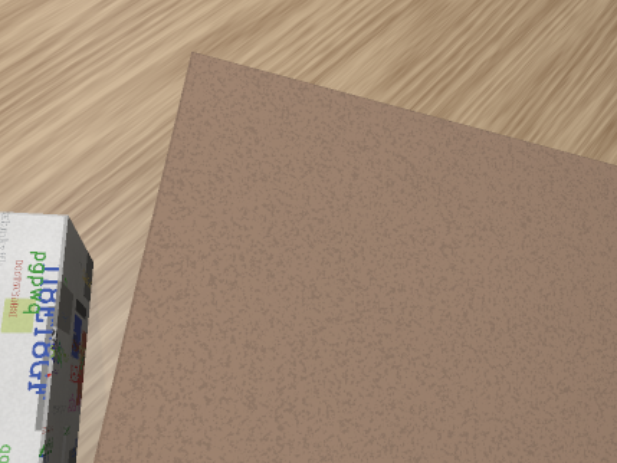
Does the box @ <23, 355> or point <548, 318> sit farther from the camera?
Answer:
point <548, 318>
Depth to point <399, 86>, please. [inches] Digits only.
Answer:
10.4
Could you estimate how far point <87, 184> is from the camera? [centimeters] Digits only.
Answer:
21.6
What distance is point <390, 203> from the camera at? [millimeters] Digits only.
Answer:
167
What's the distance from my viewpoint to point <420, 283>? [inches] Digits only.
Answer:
6.4
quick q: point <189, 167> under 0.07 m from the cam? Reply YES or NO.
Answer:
NO
